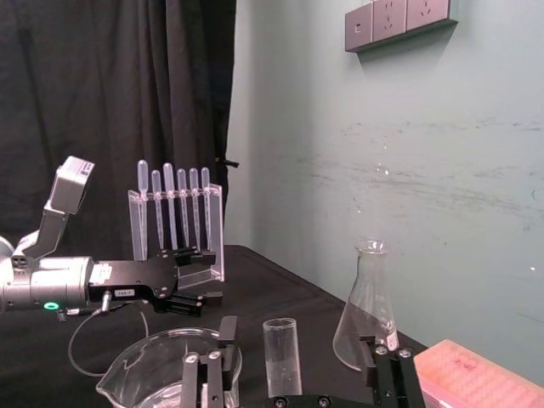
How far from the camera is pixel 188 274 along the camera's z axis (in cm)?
68.3

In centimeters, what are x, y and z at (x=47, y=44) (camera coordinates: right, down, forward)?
(-69.0, -49.9, 100.4)

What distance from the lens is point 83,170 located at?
0.318m

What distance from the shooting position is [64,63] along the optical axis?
3.377 ft

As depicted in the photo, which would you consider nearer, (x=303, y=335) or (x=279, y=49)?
(x=303, y=335)

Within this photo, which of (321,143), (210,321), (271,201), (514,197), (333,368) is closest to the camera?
(333,368)

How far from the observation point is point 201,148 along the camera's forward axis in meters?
0.962

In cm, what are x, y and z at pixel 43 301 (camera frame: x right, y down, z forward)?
(-24.9, 9.9, 35.7)

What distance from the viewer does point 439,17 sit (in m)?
0.614

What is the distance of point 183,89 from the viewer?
907mm

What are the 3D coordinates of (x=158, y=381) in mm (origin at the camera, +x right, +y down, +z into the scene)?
(-97, 143, 275)

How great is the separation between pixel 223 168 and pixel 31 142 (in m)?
0.610

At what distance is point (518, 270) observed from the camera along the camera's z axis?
592 millimetres

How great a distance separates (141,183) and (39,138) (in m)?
0.733

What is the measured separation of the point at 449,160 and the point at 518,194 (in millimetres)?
141

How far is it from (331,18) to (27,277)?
0.903 m

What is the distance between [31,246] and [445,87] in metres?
0.728

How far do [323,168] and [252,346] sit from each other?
2.128 ft

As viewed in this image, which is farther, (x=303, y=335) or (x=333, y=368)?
(x=303, y=335)

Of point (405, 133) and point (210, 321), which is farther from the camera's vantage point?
point (405, 133)

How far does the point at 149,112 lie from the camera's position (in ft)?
3.318

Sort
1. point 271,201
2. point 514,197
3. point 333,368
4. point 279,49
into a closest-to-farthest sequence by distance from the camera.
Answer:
point 333,368 < point 514,197 < point 279,49 < point 271,201

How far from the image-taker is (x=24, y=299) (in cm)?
34.9
